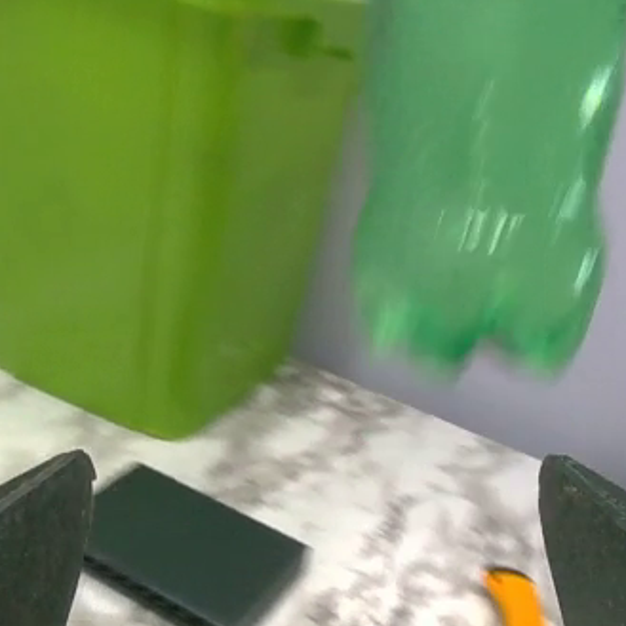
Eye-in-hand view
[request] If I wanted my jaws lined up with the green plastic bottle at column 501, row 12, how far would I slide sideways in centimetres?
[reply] 3.8 cm right
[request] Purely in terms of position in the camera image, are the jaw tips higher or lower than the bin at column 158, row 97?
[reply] lower
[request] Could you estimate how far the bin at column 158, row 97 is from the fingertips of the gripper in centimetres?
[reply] 44.3 cm
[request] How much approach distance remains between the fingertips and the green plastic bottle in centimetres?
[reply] 7.5 cm
